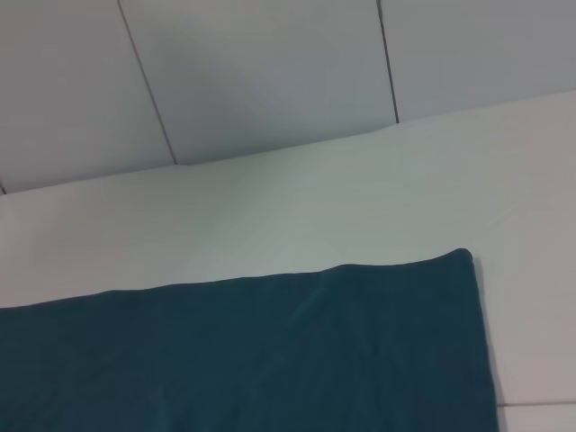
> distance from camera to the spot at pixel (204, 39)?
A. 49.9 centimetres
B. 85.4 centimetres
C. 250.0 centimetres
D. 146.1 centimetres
B
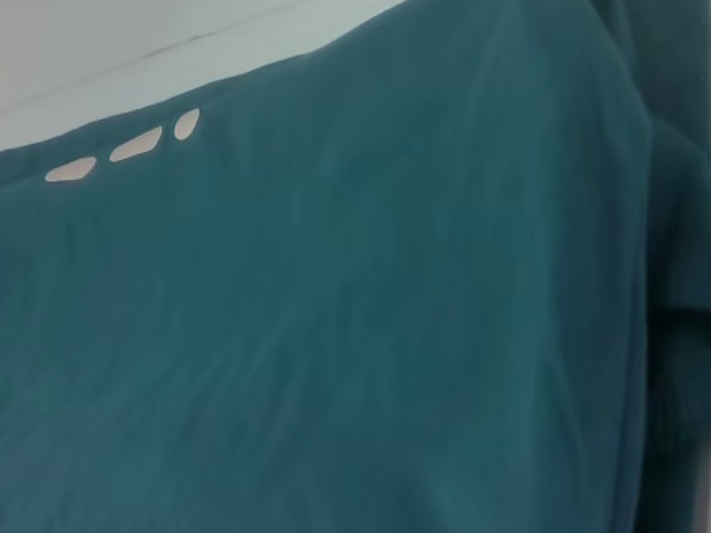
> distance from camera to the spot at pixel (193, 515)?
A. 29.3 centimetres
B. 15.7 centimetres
A
